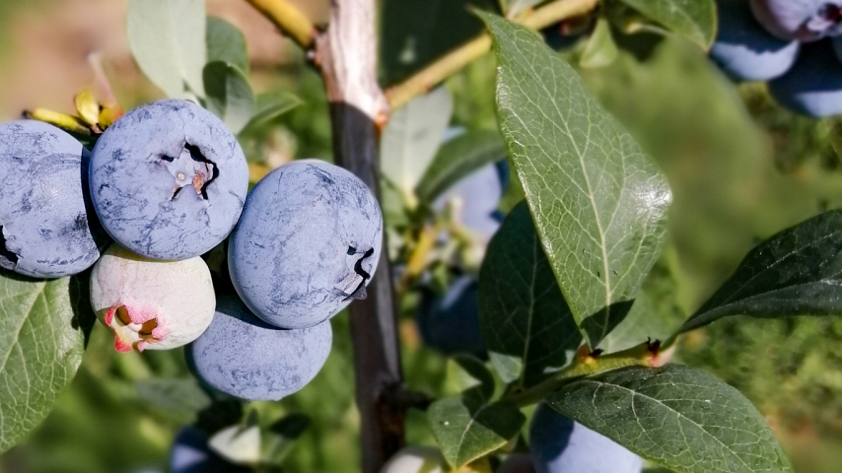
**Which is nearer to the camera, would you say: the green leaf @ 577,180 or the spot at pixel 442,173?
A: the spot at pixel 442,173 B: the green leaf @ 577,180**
B

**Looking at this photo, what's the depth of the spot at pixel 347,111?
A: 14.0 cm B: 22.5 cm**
B

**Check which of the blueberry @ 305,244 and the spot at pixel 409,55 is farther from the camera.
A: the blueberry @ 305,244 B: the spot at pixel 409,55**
B

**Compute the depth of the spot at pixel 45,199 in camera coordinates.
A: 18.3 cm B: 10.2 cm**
A

